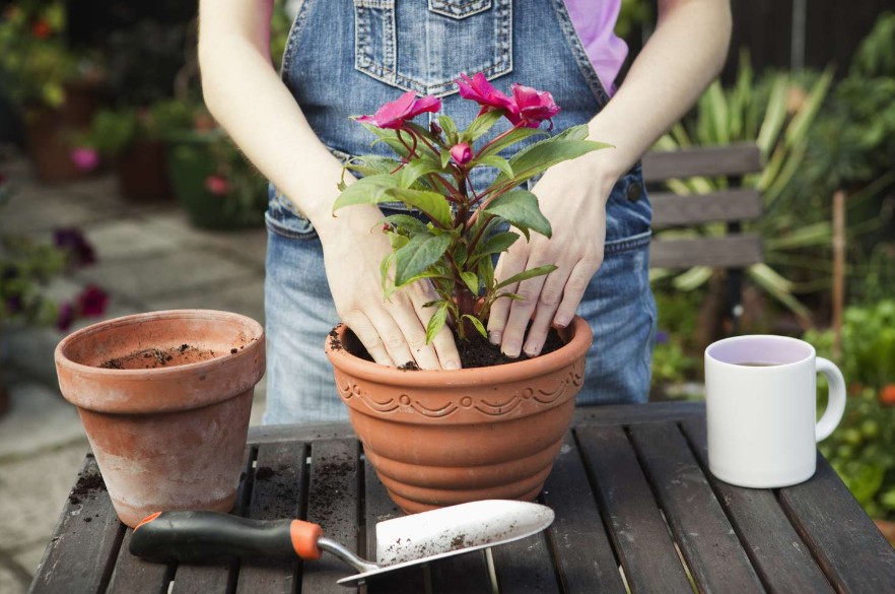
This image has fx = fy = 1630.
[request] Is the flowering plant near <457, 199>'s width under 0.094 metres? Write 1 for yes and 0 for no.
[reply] 0
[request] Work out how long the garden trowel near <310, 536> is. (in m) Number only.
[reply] 0.289
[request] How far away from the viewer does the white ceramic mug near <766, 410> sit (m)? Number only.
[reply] 1.202
